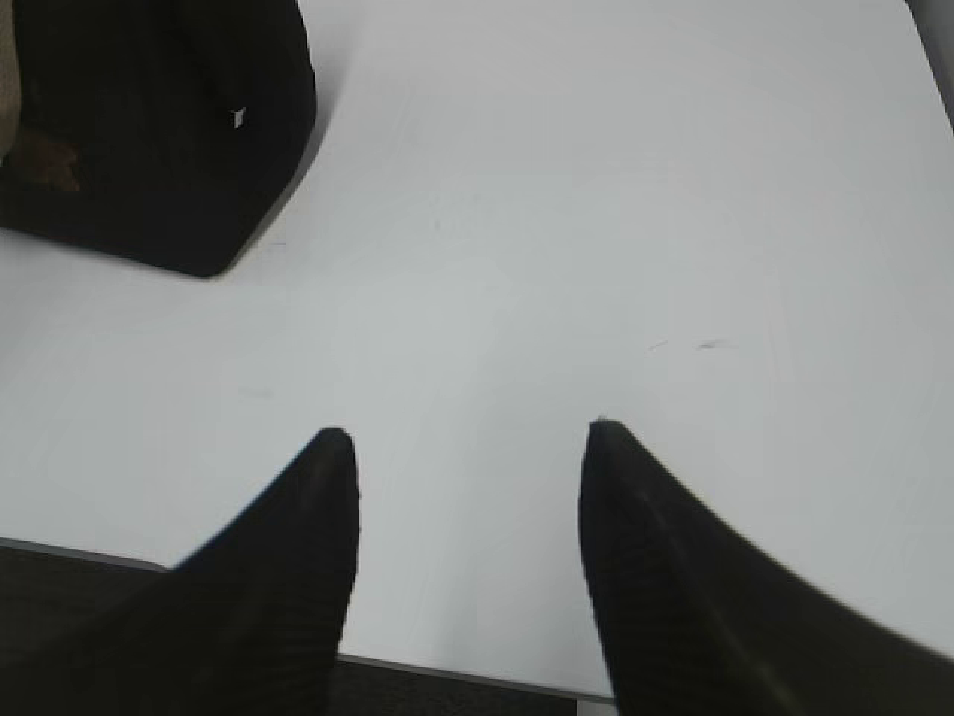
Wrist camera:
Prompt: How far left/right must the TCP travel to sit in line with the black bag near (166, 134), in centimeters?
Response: 15.7 centimeters to the left

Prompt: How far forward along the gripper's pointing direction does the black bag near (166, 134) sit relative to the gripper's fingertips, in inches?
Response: 11.9 inches

